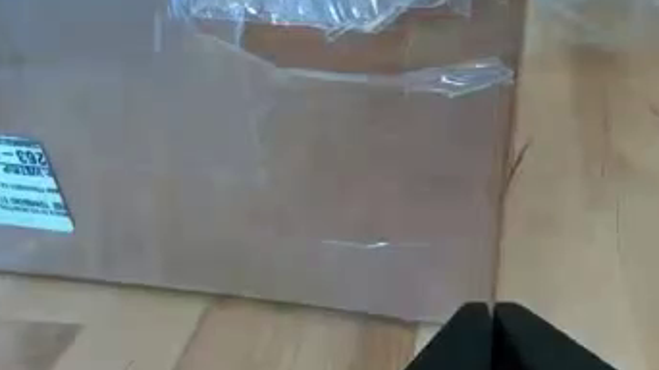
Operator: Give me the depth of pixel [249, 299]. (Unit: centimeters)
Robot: 28.3 cm
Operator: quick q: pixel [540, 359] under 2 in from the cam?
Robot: no
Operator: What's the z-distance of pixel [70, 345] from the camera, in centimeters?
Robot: 27.3 cm
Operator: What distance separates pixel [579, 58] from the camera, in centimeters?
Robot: 46.8 cm
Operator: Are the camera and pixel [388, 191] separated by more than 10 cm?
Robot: yes
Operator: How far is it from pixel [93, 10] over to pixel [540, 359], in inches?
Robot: 7.2 in
